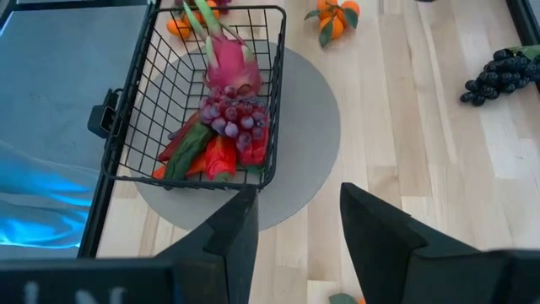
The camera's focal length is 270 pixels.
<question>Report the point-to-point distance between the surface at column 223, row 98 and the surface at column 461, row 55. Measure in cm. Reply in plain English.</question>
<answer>Best guess: 44.2 cm.</answer>
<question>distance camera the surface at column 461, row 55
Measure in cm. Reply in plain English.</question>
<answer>Estimated at 49.2 cm.</answer>
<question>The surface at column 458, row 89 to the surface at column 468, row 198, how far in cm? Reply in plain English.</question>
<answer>Roughly 19.0 cm in a straight line.</answer>
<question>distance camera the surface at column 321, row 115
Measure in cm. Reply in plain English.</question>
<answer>I'd say 47.6 cm.</answer>
